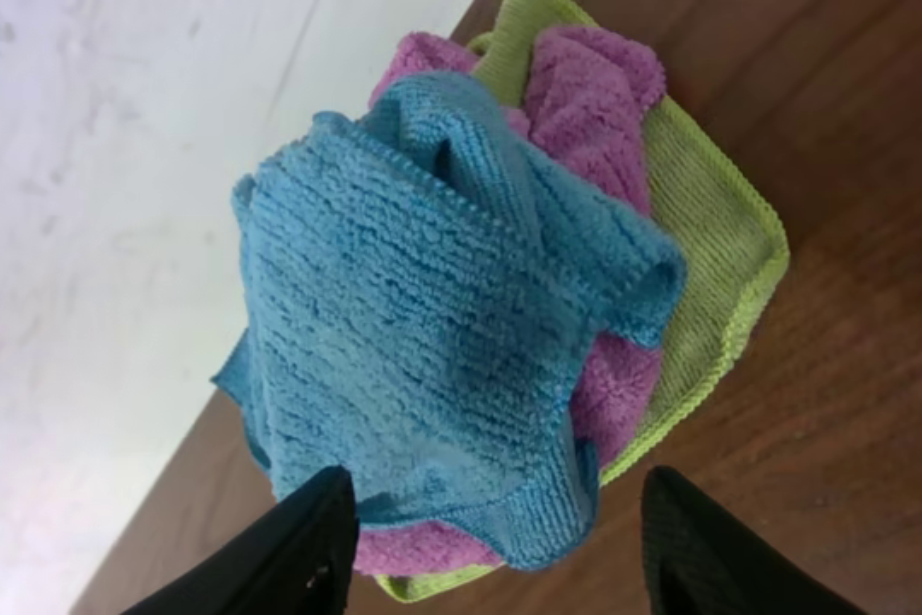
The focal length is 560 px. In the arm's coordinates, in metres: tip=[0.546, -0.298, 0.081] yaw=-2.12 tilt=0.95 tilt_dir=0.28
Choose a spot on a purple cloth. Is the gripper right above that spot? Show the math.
Purple cloth: at (596, 105)
Spot straight below the gripper: (720, 464)
Offset right in the image ≈ -0.018 m
Offset up in the image ≈ 0.105 m
Image right, in the arm's axes = (cos(yaw), sin(yaw)) = (cos(-2.12), sin(-2.12)) = (-0.522, -0.853)
Image up, in the arm's axes = (-sin(yaw), cos(yaw)) = (0.853, -0.522)
Move = offset right * image right + offset up * image up = -0.018 * (-0.522, -0.853) + 0.105 * (0.853, -0.522) = (0.099, -0.039) m
Goal = tip + move = (0.546, -0.298) + (0.099, -0.039) = (0.645, -0.337) m
Length of the move = sqrt(0.099^2 + (-0.039)^2) = 0.106 m
Lined up (within 0.02 m)? 0.106 >= 0.02, so no
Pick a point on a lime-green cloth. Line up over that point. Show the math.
Lime-green cloth: at (714, 217)
Spot straight below the gripper: (720, 464)
Offset right in the image ≈ 0.005 m
Offset up in the image ≈ 0.071 m
Image right, in the arm's axes = (cos(yaw), sin(yaw)) = (cos(-2.12), sin(-2.12)) = (-0.522, -0.853)
Image up, in the arm's axes = (-sin(yaw), cos(yaw)) = (0.853, -0.522)
Move = offset right * image right + offset up * image up = 0.005 * (-0.522, -0.853) + 0.071 * (0.853, -0.522) = (0.058, -0.041) m
Goal = tip + move = (0.546, -0.298) + (0.058, -0.041) = (0.604, -0.339) m
Length of the move = sqrt(0.058^2 + (-0.041)^2) = 0.071 m
Already lined up (within 0.02 m)? 0.071 >= 0.02, so no
